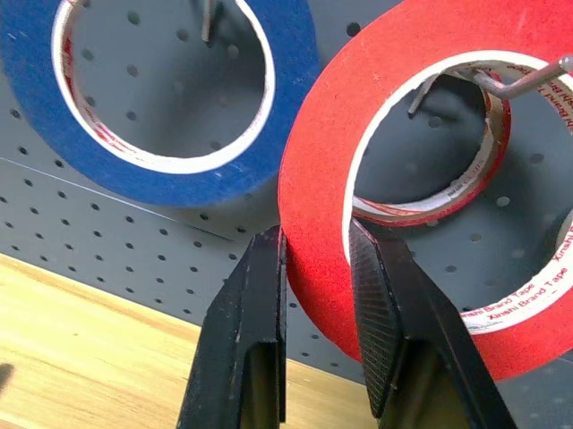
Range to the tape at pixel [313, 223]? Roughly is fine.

9 centimeters

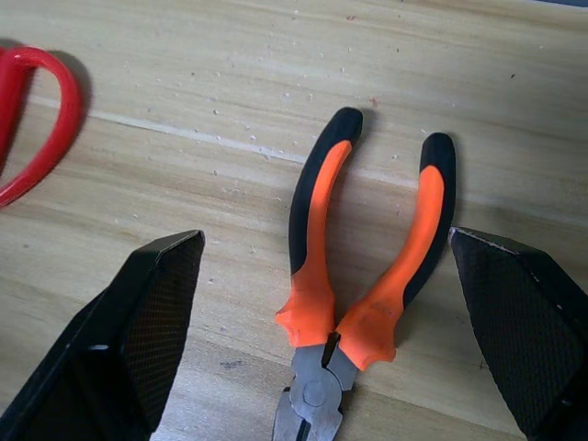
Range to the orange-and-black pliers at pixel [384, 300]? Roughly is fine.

12 centimeters

